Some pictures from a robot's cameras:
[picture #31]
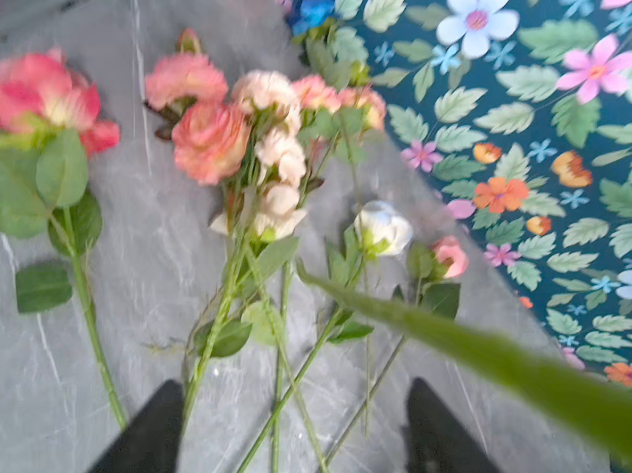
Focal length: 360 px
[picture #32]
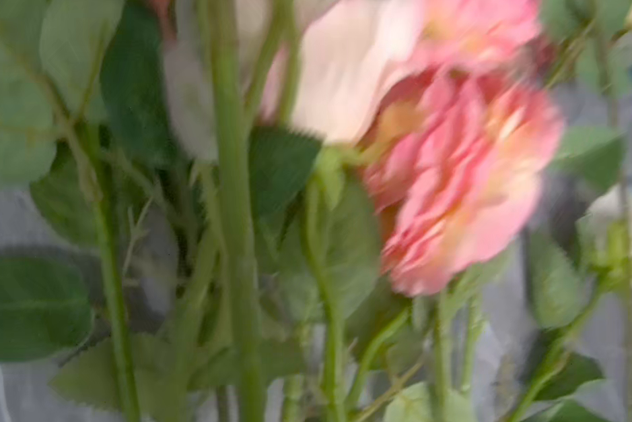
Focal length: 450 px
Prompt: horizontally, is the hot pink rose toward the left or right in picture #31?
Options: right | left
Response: left

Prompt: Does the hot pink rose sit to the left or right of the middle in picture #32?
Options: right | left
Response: right

